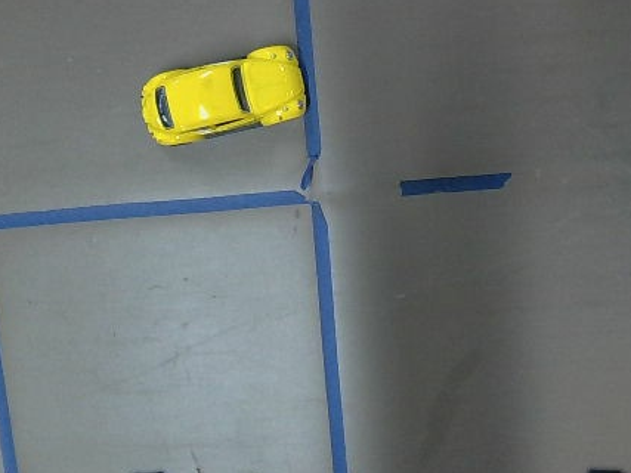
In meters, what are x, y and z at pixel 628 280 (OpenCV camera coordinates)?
(0.214, 0.030, 0.464)

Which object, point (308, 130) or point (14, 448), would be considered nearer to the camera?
point (308, 130)

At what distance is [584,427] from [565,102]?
228 millimetres

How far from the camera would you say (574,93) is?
17.59 inches

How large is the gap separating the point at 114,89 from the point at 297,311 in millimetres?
196

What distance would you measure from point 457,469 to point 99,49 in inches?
15.14

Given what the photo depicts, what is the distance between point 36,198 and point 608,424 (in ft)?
1.414

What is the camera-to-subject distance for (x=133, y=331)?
1.604 ft

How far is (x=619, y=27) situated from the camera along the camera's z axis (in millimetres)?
439

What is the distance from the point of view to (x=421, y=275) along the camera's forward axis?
1.546 feet

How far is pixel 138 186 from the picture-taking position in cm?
47.3

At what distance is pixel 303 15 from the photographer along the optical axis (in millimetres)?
450

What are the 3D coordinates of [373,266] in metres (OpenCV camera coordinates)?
(0.040, 0.021, 0.472)

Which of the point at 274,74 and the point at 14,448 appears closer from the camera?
the point at 274,74

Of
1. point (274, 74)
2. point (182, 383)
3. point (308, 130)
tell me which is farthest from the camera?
point (182, 383)

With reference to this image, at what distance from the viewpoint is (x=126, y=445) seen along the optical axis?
0.502 metres

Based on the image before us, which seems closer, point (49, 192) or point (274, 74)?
point (274, 74)

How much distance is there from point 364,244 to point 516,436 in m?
0.176

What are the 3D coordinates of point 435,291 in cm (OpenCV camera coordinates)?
(8.3, 3.8, 47.3)

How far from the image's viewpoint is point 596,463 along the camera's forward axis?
48.5 centimetres

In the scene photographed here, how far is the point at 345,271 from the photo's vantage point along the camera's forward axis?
0.474 m

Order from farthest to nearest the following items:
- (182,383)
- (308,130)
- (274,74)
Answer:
1. (182,383)
2. (308,130)
3. (274,74)

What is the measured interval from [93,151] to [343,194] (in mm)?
174
